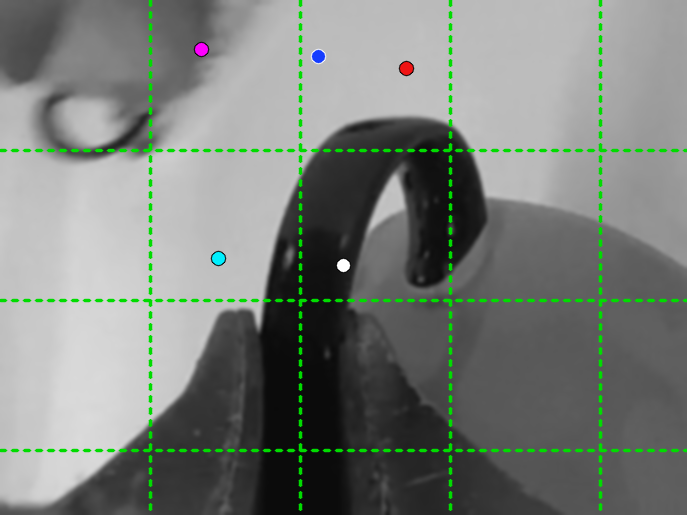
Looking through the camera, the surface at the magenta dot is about 49.6 cm away.
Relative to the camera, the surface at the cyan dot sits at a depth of 48.4 cm.
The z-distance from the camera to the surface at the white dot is 12.6 cm.
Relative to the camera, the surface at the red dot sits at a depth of 41.0 cm.
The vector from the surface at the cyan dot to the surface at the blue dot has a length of 11.2 cm.
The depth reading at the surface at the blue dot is 44.7 cm.
